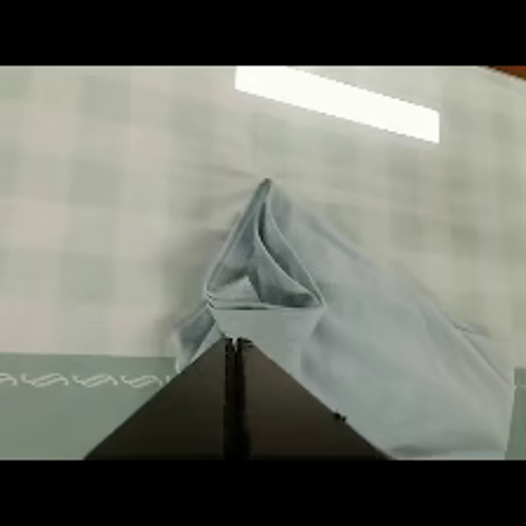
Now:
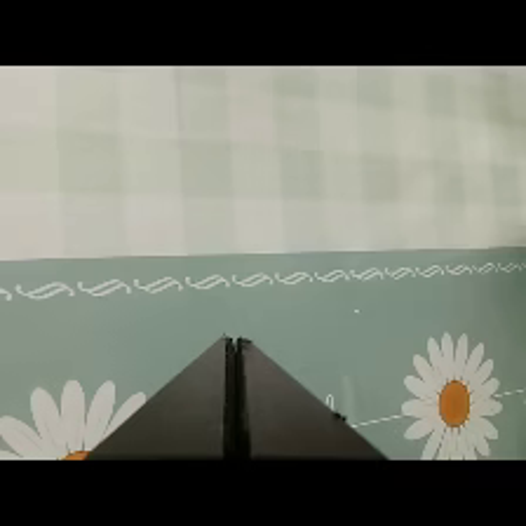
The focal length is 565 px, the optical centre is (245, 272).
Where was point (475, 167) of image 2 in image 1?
[497, 298]
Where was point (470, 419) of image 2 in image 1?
out of view
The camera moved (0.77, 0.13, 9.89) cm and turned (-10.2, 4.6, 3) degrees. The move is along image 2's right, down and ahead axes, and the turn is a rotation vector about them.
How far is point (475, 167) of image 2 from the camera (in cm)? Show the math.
In image 1: (497, 298)
Lens distortion: small
Corrected for the turn = (497, 298) rotated by (10.2, -4.6, -3) degrees = (445, 186)
Disparity in x = 445 - 475 = -30 px
Pixels from centre = 445 - 245 = 200 px
Depth = (focal length * move right - pixels from centre * move ahead) / disparity = (565 * 0.77 - 200 * 9.89) / (-30) = (435.05 - 1978) / (-30) = -1542.95 / (-30) = 51.4 cm
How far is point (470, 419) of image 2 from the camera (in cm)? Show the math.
In image 1: out of view, so can't triangulate
Depth by eye: about 47.9 cm
